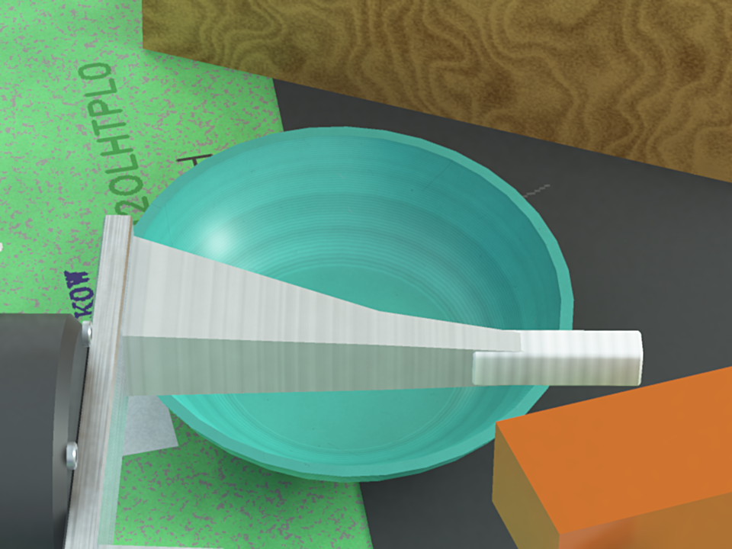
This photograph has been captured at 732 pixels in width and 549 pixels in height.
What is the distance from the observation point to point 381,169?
711 millimetres

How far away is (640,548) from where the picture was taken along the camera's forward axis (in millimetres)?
513

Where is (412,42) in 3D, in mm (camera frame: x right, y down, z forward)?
(12, -61, 736)

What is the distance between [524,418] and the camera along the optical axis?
527 millimetres

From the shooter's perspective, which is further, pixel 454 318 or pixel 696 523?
pixel 454 318

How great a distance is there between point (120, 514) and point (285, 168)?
102 millimetres

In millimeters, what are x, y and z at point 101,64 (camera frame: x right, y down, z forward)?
(-72, -57, 761)

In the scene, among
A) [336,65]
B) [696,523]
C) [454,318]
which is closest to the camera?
[696,523]

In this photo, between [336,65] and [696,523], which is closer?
[696,523]

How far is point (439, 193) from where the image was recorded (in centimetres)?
70.8

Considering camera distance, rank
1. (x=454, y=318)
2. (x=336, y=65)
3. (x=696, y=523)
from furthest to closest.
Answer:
(x=336, y=65), (x=454, y=318), (x=696, y=523)

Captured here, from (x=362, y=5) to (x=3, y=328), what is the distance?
23.6 centimetres

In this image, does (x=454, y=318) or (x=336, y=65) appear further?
(x=336, y=65)

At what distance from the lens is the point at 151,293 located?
1.834ft

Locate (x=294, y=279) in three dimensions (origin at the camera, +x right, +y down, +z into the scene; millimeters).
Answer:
(-18, 1, 708)

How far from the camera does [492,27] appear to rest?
72.4 cm

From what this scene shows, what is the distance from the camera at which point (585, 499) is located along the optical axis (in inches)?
20.09

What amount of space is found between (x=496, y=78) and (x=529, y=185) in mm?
29

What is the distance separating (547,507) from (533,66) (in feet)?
0.80

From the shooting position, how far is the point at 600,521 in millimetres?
506

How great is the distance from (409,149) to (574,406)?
7.44 inches

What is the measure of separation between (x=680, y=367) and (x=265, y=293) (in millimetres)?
172

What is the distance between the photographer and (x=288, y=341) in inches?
21.64
